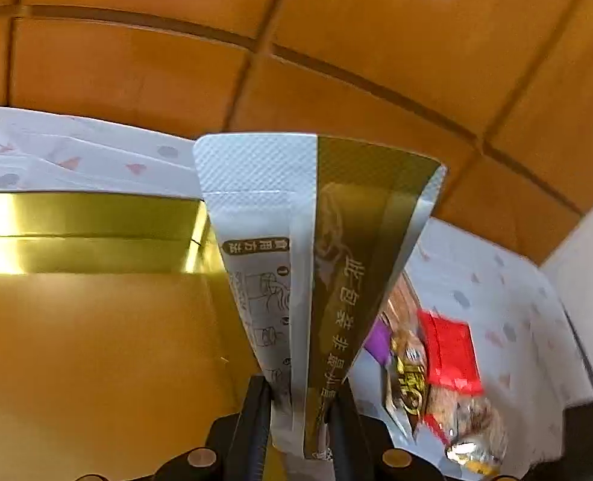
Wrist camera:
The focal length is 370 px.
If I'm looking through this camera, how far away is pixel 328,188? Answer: Estimated at 2.6 inches.
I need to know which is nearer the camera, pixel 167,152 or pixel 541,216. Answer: That's pixel 167,152.
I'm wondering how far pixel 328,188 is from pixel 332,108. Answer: It comes to 19.3 inches.
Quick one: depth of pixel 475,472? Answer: Pixel 475,472 sits about 10.9 inches away.
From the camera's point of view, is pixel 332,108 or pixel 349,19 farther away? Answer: My answer is pixel 332,108.
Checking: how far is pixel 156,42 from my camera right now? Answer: 16.9 inches or so.
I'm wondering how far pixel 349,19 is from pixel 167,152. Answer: I get 11.8 inches.
